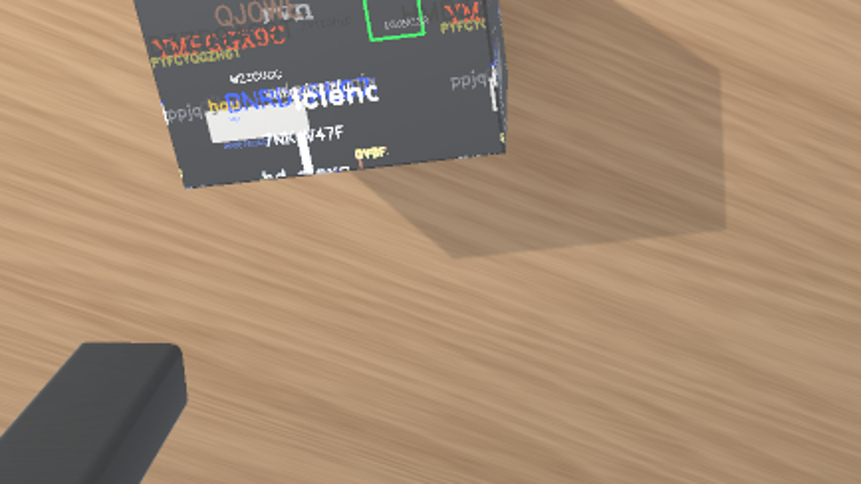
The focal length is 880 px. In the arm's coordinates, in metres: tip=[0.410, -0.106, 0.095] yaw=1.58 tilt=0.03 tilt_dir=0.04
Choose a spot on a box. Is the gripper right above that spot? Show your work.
Box: pixel (330, 54)
Going straight down, the gripper lands at: (540, 43)
Gap right in the image ≈ -0.054 m
Gap up in the image ≈ 0.015 m
Image right, in the arm's axes = (cos(yaw), sin(yaw)) = (cos(1.58), sin(1.58)) = (-0.009, 1.000)
Image up, in the arm's axes = (-sin(yaw), cos(yaw)) = (-1.000, -0.009)
Move = gap right · image right + gap up · image up = -0.054 · (-0.009, 1.000) + 0.015 · (-1.000, -0.009) = (-0.015, -0.054) m
Target = tip + move = (0.410, -0.106) + (-0.015, -0.054) = (0.395, -0.160) m
Distance to move = √((-0.015)² + (-0.054)²) = 0.056 m
Lined up (within 0.02 m)? 0.056 ≥ 0.02, so no
